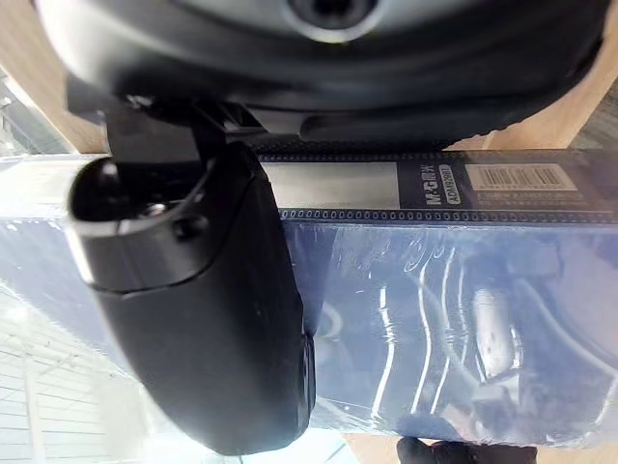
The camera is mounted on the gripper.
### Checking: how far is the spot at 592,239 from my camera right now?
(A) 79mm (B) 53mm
A

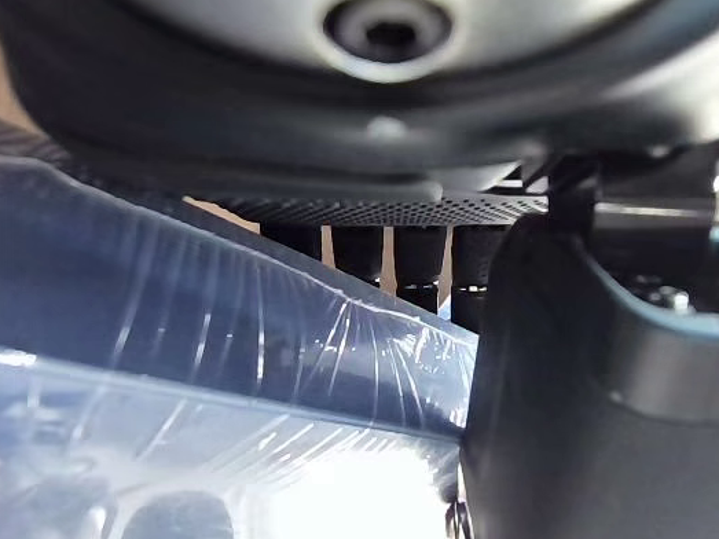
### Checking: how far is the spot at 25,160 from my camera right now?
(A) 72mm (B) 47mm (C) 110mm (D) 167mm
A

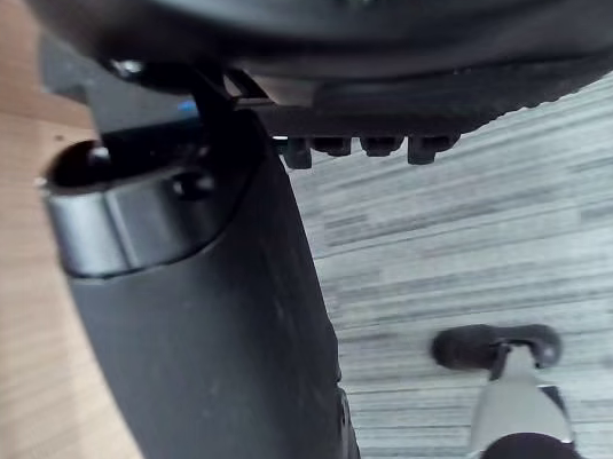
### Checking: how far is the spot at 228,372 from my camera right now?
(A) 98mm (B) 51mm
B

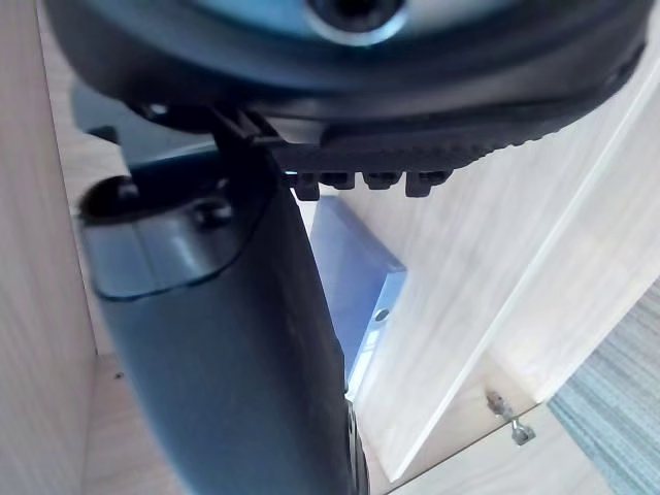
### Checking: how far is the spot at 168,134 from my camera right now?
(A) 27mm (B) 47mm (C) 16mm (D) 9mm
B

